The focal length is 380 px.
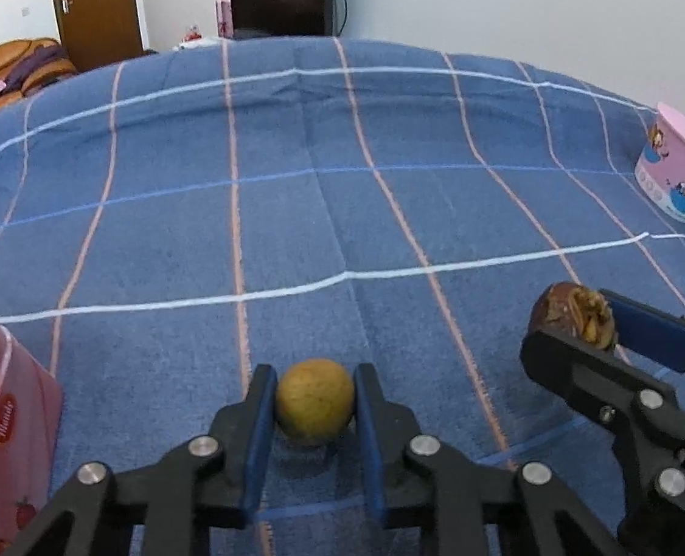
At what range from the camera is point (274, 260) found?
0.174 meters

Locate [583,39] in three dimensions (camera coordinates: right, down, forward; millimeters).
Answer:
(671, -645, 696)

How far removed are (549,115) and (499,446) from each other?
0.294 metres

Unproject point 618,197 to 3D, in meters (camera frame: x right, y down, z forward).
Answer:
(0.243, -0.070, 0.253)

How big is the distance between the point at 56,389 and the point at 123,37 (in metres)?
4.370

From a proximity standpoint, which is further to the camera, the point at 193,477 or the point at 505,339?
the point at 505,339

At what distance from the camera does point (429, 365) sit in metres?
0.142

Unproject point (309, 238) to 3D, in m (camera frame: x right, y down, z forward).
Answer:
(-0.017, -0.020, 0.185)

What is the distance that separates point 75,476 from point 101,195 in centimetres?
20.4

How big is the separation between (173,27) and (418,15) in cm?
260.6

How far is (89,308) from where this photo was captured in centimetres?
14.5

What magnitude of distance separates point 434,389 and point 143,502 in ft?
0.353

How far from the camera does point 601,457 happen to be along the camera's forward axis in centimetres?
11.4

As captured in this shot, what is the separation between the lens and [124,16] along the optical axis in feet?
8.805

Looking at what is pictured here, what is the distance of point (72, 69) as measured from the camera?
2032mm

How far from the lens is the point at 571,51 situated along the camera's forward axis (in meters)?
0.746

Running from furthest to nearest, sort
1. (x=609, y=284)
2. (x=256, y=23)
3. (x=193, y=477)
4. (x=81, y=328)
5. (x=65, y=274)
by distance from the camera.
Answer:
(x=256, y=23)
(x=609, y=284)
(x=65, y=274)
(x=81, y=328)
(x=193, y=477)

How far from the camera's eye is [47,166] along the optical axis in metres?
0.211

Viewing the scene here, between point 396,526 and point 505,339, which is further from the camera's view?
point 505,339

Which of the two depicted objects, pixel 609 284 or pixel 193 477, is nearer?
pixel 193 477

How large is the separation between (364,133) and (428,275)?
0.129 meters

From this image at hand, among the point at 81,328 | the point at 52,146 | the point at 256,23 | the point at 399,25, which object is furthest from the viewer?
the point at 256,23

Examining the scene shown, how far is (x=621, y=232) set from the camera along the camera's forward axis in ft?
0.711
